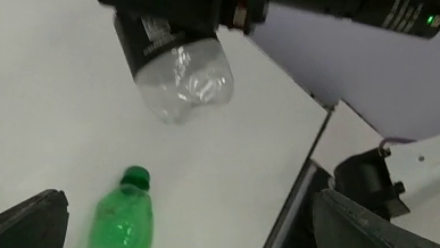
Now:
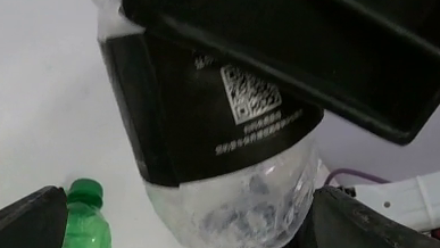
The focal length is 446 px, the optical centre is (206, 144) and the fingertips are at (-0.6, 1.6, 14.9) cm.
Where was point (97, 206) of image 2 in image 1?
[144, 189]
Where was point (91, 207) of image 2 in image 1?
[139, 188]
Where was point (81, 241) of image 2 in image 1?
[128, 210]
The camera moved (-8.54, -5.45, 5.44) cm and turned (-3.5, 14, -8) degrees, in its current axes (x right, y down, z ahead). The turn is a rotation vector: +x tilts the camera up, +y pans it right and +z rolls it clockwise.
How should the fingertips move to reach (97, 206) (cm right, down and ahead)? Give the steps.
In image 1: (144, 189)
Lens distortion: small
Corrected for the turn = (144, 189) rotated by (3.5, -14, 8) degrees = (23, 146)
Disparity in x = 23 - 97 = -74 px
Pixels from centre = 23 - 206 = -183 px
Depth = (focal length · move right - pixels from centre · move ahead) / disparity = (446 · (-8.54) - (-183) · 5.44) / (-74) = (-3808.84 - (-995.52)) / (-74) = -2813.32 / (-74) = 38.0 cm
Right of the camera = (x - centre x) · depth / focal length = (97 - 206) · 38.0 / 446 = -9.3 cm
Down from the camera = (y - centre y) · depth / focal length = (206 - 144) · 38.0 / 446 = 5.3 cm
From the fingertips = (right, down, depth) - fingertips = (-9.3, 5.3, 38.0) - (-0.6, 1.6, 14.9) = (-8.7, 3.7, 23.1) cm
Between the fingers? no
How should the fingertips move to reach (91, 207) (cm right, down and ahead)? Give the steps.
In image 1: (139, 188)
Lens distortion: small
Corrected for the turn = (139, 188) rotated by (3.5, -14, 8) degrees = (18, 144)
Disparity in x = 18 - 91 = -73 px
Pixels from centre = 18 - 206 = -188 px
Depth = (focal length · move right - pixels from centre · move ahead) / disparity = (446 · (-8.54) - (-188) · 5.44) / (-73) = (-3808.84 - (-1022.72)) / (-73) = -2786.12 / (-73) = 38.2 cm
Right of the camera = (x - centre x) · depth / focal length = (91 - 206) · 38.2 / 446 = -9.8 cm
Down from the camera = (y - centre y) · depth / focal length = (207 - 144) · 38.2 / 446 = 5.4 cm
From the fingertips = (right, down, depth) - fingertips = (-9.8, 5.4, 38.2) - (-0.6, 1.6, 14.9) = (-9.2, 3.8, 23.3) cm
Between the fingers? no
